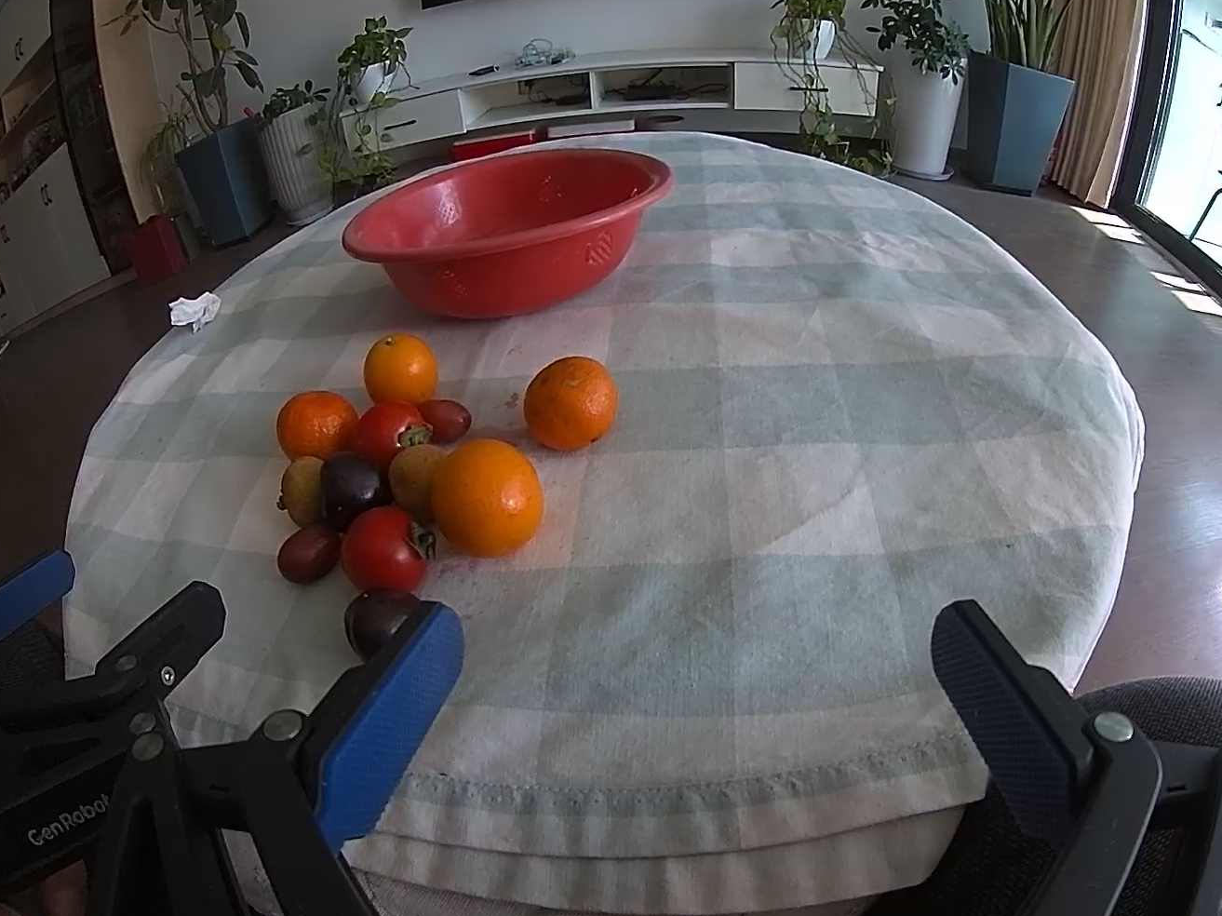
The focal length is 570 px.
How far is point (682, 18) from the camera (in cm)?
179.6
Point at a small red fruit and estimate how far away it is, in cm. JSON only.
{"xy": [391, 428], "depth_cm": 20.2}
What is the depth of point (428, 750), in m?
0.132
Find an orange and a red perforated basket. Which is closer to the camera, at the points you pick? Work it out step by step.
Orange: pixel (484, 491), depth ≈ 17.1 cm
Red perforated basket: pixel (494, 239), depth ≈ 23.1 cm
Compare the depths: 17.1 < 23.1
Answer: orange
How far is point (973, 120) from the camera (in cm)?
182.7
